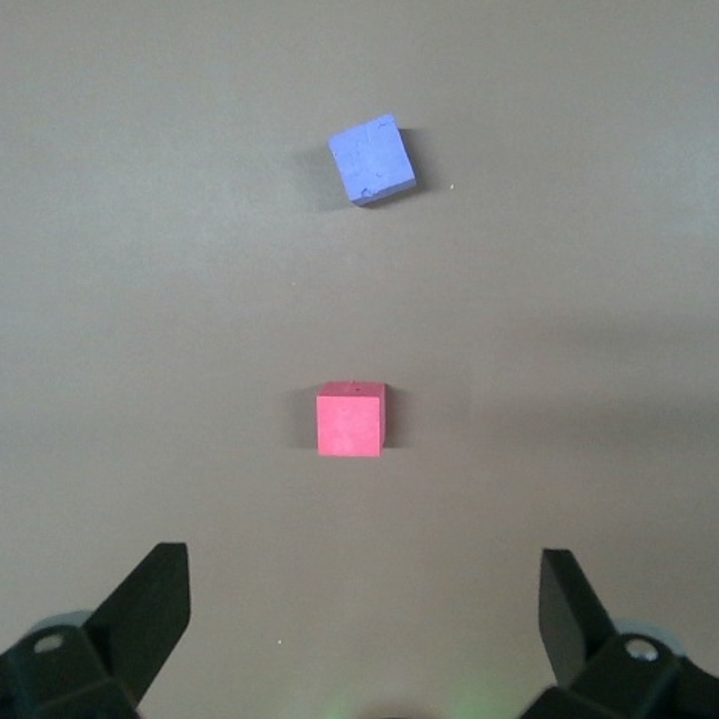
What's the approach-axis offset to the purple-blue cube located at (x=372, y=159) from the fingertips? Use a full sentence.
Moving straight along its axis, the tool tip reaches the level of the purple-blue cube located at (x=372, y=159) after 0.374m.
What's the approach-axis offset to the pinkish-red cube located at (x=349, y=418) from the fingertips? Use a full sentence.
Moving straight along its axis, the tool tip reaches the level of the pinkish-red cube located at (x=349, y=418) after 0.397m.
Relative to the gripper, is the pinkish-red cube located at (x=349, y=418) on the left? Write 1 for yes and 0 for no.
1
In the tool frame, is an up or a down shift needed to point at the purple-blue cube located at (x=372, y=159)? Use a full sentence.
For pointing at the purple-blue cube located at (x=372, y=159), the required vertical shift in the gripper's own frame is up.
